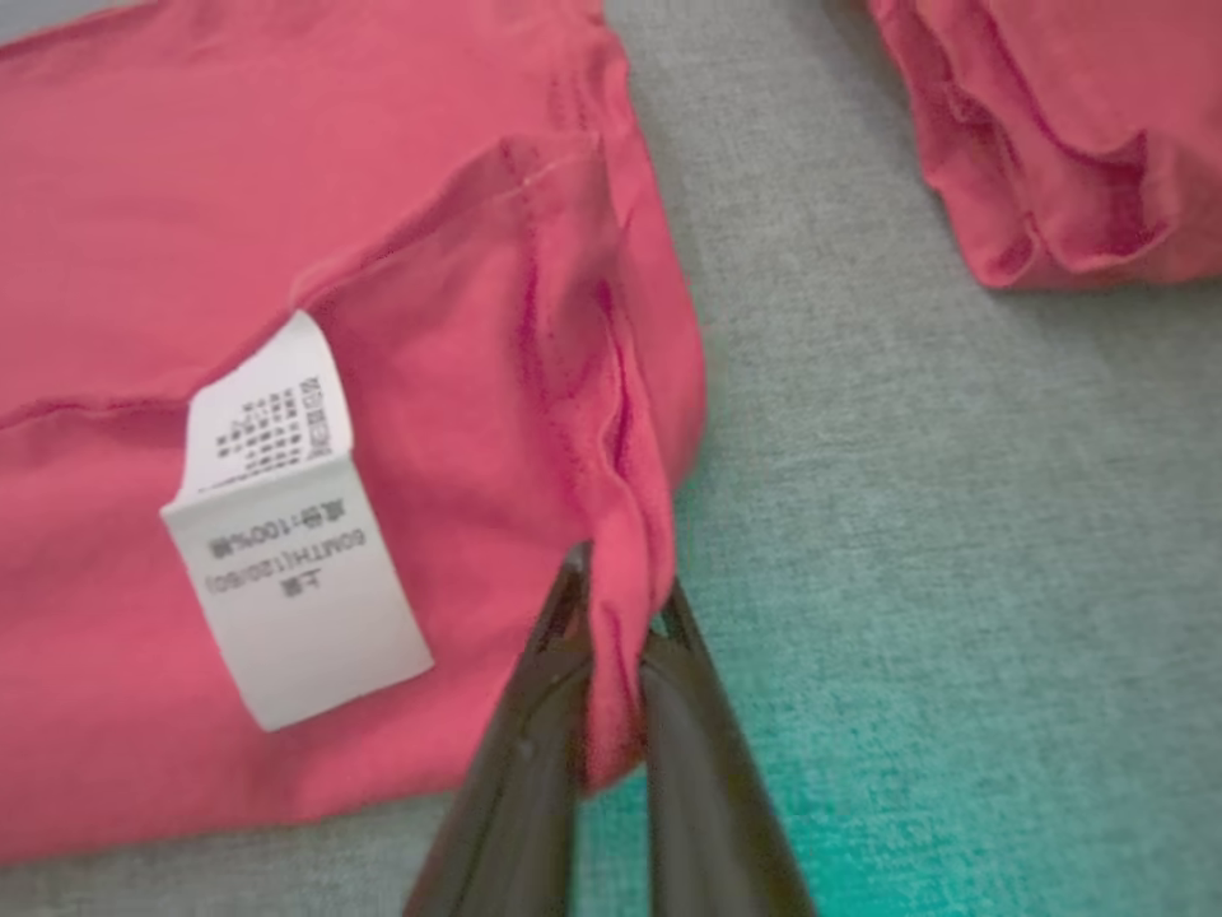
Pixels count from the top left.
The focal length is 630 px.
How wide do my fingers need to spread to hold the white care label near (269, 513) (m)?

0.026 metres

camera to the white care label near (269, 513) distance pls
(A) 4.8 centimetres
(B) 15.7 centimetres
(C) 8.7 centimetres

(C) 8.7 centimetres

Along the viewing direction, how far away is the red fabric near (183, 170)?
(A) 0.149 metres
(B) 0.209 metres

(A) 0.149 metres

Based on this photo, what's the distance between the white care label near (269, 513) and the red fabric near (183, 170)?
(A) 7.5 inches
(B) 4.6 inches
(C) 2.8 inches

(B) 4.6 inches

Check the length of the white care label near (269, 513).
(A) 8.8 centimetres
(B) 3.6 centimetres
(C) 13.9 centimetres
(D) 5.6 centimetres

(D) 5.6 centimetres

